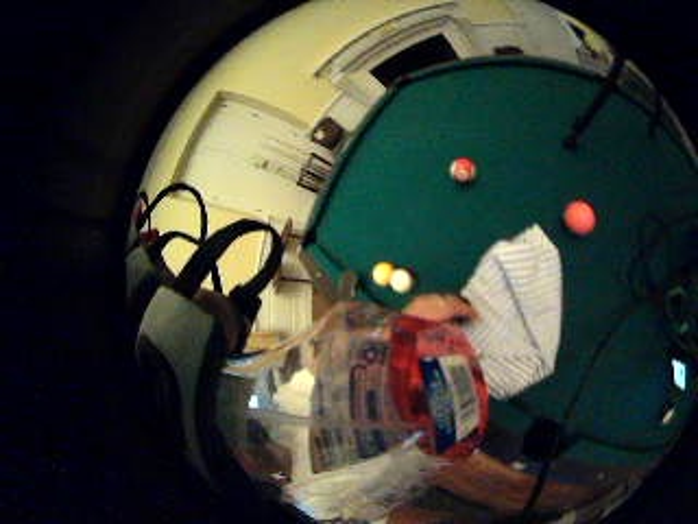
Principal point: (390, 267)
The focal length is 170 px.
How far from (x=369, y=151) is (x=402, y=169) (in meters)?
0.299

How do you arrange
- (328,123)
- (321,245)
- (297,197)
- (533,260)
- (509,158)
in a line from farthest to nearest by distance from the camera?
(297,197) → (328,123) → (321,245) → (509,158) → (533,260)

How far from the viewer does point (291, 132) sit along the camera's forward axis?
194.1 cm

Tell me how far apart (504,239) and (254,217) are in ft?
10.461

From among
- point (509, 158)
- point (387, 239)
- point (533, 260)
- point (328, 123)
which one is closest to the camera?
point (533, 260)

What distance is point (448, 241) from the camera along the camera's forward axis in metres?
0.357

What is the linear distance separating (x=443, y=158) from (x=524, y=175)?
0.228m

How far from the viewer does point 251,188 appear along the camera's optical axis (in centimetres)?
205.6

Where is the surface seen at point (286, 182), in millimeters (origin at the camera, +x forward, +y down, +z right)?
(2493, -1582, -1923)

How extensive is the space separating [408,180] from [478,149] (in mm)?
223

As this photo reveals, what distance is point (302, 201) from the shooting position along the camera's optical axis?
2.719 meters

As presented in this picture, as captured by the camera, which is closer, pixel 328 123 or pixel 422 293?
pixel 422 293

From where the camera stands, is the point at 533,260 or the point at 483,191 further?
the point at 483,191

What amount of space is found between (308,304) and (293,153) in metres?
2.783

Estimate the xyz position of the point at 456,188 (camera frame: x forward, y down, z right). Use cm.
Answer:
(36.2, -19.3, 16.0)

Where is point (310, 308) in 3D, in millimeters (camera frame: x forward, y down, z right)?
(2884, 775, -1516)

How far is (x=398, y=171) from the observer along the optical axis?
0.512 m

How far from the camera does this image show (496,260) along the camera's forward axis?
22.0 centimetres

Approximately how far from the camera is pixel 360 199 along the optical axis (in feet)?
2.014

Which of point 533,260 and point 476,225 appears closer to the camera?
point 533,260

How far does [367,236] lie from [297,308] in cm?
285.5

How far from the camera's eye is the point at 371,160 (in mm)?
630

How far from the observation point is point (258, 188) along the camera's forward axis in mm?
2136
